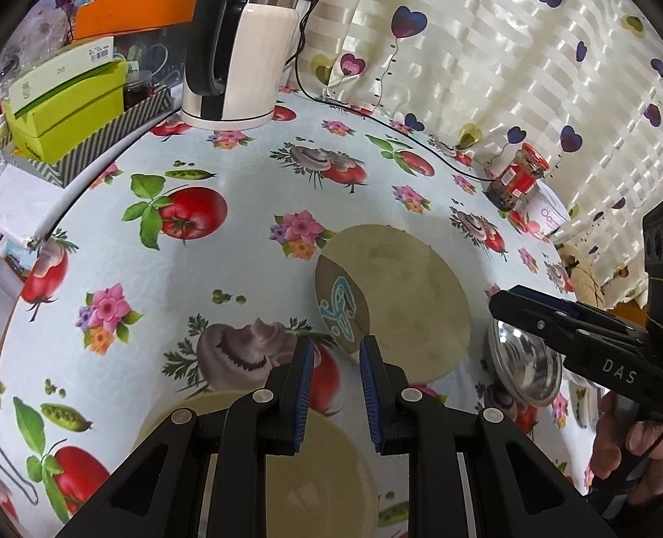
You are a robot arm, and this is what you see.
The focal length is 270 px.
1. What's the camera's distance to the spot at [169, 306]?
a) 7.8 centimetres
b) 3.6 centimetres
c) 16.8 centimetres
c
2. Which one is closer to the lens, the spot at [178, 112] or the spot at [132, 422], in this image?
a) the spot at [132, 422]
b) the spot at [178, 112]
a
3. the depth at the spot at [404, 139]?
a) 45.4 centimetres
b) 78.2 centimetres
a
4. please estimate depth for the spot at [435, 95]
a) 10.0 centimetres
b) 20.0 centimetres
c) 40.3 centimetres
c
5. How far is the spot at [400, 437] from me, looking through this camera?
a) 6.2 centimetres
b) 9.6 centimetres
a
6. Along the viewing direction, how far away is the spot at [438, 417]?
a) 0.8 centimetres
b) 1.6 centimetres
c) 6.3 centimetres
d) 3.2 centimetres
c
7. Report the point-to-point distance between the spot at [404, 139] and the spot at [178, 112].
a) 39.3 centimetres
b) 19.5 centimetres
a
